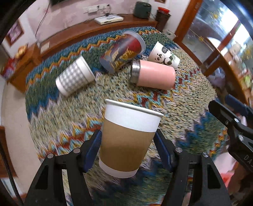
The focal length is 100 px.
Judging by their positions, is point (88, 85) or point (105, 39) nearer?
point (88, 85)

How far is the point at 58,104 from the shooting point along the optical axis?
0.208m

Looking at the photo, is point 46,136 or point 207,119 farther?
point 207,119

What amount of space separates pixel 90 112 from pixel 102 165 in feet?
0.468

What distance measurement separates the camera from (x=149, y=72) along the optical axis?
19.7 centimetres

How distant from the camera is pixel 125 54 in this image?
21.5 centimetres

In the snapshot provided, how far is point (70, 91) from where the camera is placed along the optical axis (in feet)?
0.639

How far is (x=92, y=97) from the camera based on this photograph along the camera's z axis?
8.80 inches

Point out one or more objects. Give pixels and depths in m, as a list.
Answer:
- brown sleeve [128,139]: 0.082 m

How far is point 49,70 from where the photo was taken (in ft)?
0.785

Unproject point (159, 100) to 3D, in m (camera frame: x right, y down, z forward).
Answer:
(0.083, -0.013, 0.240)

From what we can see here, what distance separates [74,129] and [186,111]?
29.4cm

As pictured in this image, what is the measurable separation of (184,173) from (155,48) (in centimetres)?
27.0

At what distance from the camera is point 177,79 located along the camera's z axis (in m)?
0.272

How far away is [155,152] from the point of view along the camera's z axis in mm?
199

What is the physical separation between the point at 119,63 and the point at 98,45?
155mm

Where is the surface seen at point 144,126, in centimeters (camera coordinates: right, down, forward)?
(1.5, 1.8, 8.3)

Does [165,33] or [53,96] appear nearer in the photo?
[53,96]
